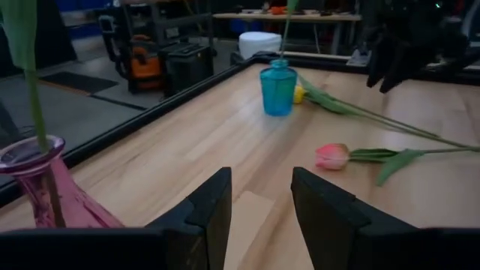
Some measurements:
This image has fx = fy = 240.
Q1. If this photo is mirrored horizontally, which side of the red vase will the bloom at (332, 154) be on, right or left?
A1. Left

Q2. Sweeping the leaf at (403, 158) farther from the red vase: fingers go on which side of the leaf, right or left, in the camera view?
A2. Left

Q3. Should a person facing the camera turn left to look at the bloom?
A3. Yes

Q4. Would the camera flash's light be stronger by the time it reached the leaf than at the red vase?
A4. No

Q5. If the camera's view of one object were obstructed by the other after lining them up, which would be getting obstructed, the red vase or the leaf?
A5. The leaf

